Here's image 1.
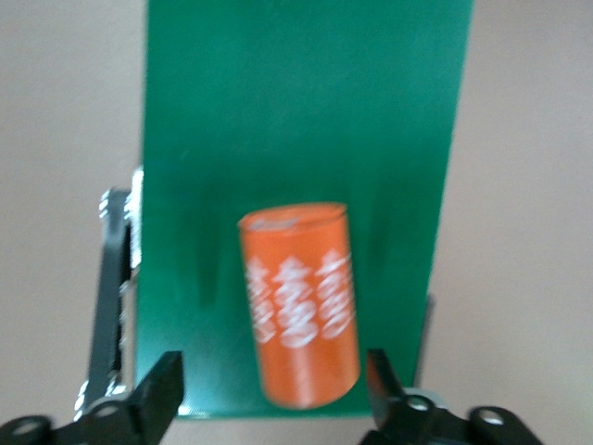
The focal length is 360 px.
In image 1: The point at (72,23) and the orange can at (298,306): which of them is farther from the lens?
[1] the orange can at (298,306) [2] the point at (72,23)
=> [2] the point at (72,23)
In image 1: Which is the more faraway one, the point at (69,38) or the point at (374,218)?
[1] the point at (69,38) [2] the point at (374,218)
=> [1] the point at (69,38)
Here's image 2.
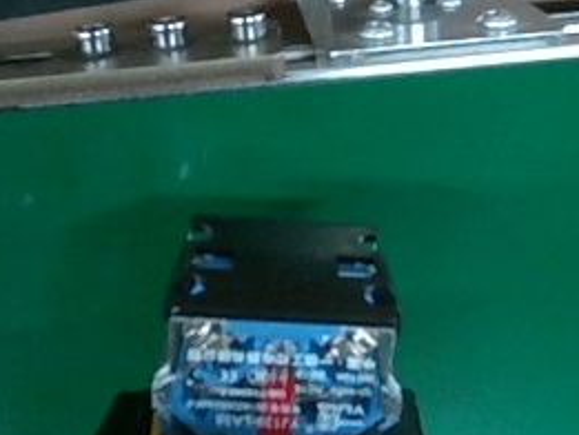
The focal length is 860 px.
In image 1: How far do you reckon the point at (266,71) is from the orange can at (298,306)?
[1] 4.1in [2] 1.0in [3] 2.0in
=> [1] 4.1in
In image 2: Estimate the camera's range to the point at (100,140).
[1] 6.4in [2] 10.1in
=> [1] 6.4in
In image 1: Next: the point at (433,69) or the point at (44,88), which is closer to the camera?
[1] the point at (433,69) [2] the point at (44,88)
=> [1] the point at (433,69)
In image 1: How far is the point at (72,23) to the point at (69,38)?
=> 0.3in
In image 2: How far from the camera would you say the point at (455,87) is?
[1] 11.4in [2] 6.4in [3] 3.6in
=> [2] 6.4in
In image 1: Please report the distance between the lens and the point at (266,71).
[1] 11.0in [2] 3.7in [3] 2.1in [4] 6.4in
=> [4] 6.4in
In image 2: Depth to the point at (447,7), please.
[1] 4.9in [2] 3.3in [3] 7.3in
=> [3] 7.3in
